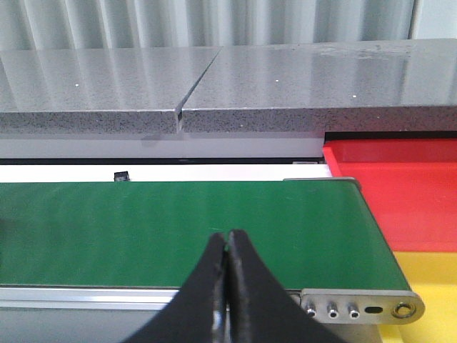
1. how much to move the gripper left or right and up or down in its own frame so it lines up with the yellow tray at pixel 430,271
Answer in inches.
right 7.2 inches, down 5.3 inches
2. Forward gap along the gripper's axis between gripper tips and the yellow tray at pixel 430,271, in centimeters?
approx. 17.1 centimeters
